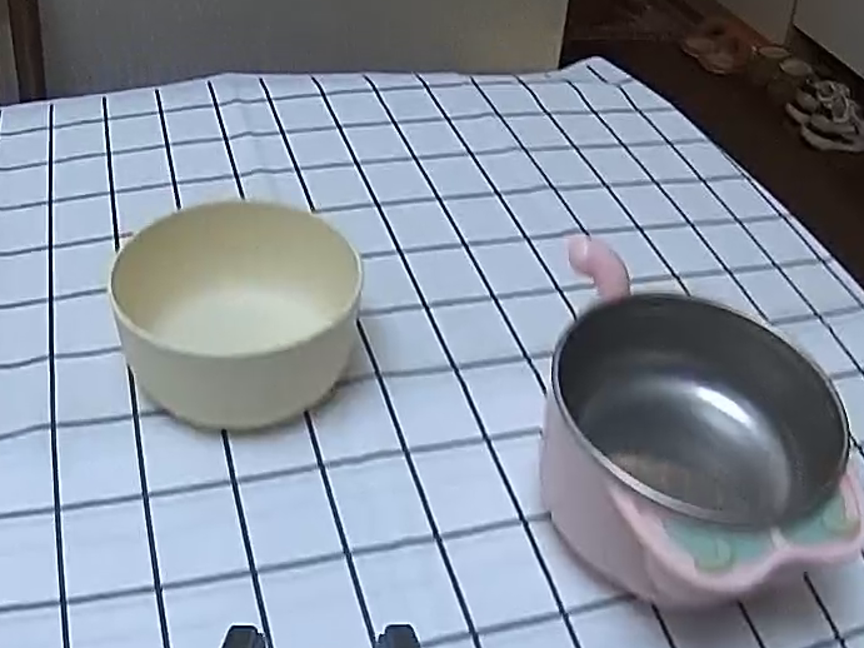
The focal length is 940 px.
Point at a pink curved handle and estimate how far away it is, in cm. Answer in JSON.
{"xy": [592, 259], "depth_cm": 39.5}
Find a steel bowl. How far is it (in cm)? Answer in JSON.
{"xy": [689, 400], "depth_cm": 39.0}
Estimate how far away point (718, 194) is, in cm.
57.3
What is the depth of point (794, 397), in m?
0.362
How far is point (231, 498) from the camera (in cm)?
39.5
